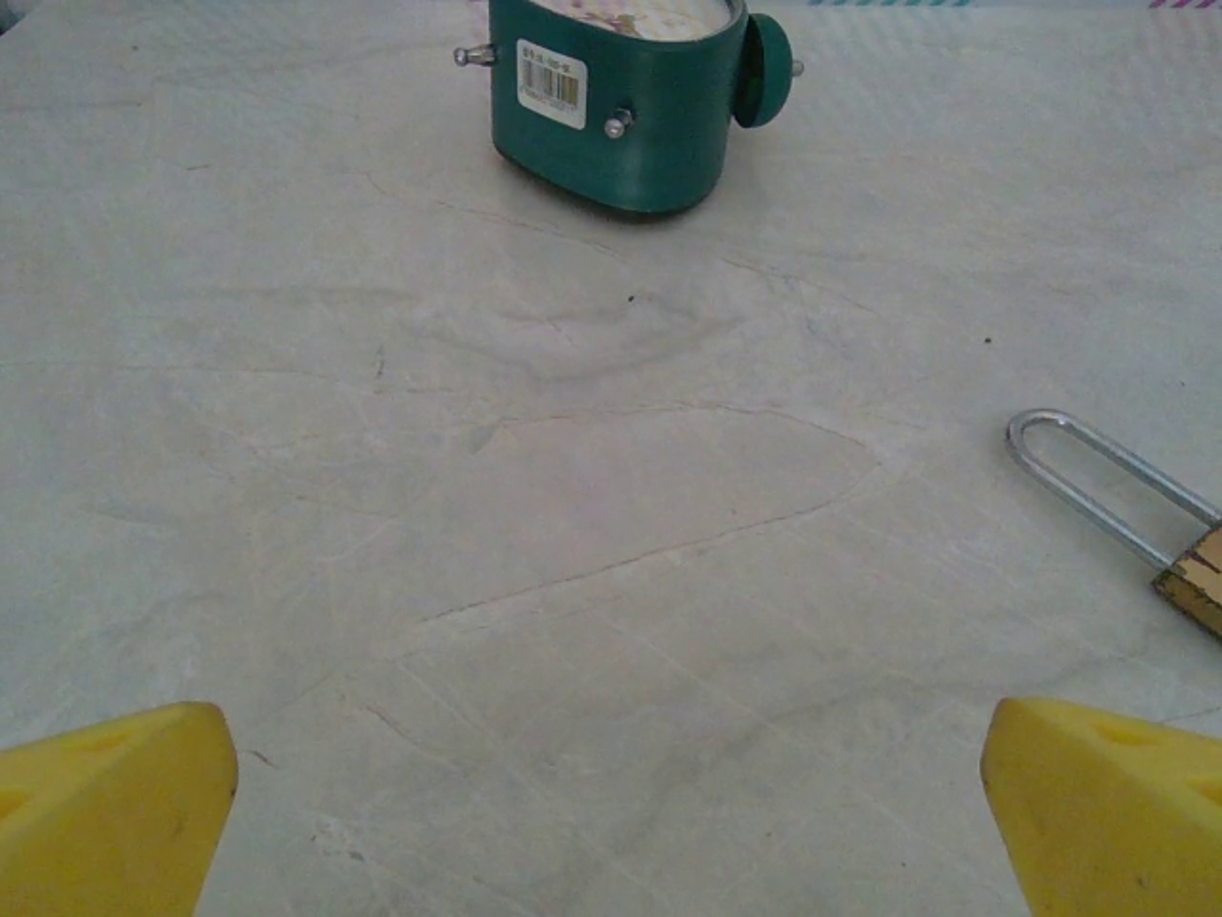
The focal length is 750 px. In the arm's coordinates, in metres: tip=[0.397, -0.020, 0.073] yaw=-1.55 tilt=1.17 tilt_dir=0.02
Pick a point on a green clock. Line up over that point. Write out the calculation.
Green clock: at (617, 94)
Spot straight below the gripper: (599, 858)
Error right in the picture: about 0.005 m
Error up in the picture: about 0.193 m
Picture right, in the arm's axes = (cos(yaw), sin(yaw)) = (cos(-1.55), sin(-1.55)) = (0.021, -1.000)
Picture up, in the arm's axes = (-sin(yaw), cos(yaw)) = (1.000, 0.021)
Move = error right * picture right + error up * picture up = 0.005 * (0.021, -1.000) + 0.193 * (1.000, 0.021) = (0.193, -0.001) m
Goal = tip + move = (0.397, -0.020) + (0.193, -0.001) = (0.590, -0.021) m
Distance to move = sqrt(0.193^2 + (-0.001)^2) = 0.193 m
Lined up before the move (within 0.02 m)? 0.193 >= 0.02, so no
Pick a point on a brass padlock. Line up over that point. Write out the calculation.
Brass padlock: at (1190, 577)
Spot straight below the gripper: (599, 858)
Error right in the picture: about 0.126 m
Error up in the picture: about 0.051 m
Picture right, in the arm's axes = (cos(yaw), sin(yaw)) = (cos(-1.55), sin(-1.55)) = (0.021, -1.000)
Picture up, in the arm's axes = (-sin(yaw), cos(yaw)) = (1.000, 0.021)
Move = error right * picture right + error up * picture up = 0.126 * (0.021, -1.000) + 0.051 * (1.000, 0.021) = (0.054, -0.125) m
Goal = tip + move = (0.397, -0.020) + (0.054, -0.125) = (0.451, -0.145) m
Distance to move = sqrt(0.054^2 + (-0.125)^2) = 0.136 m
Lined up before the move (within 0.02 m)? 0.136 >= 0.02, so no
